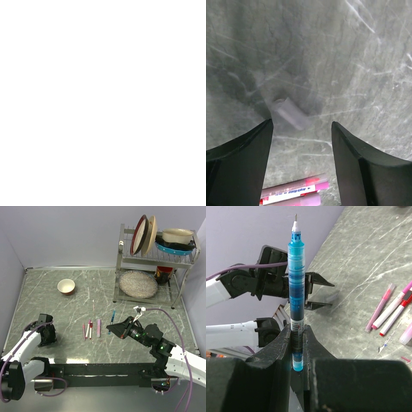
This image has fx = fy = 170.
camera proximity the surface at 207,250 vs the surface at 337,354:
The surface at 337,354.
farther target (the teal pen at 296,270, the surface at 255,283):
The surface at 255,283.
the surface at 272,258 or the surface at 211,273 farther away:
The surface at 211,273.
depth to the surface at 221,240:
61.3 cm.
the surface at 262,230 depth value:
65.5 cm.
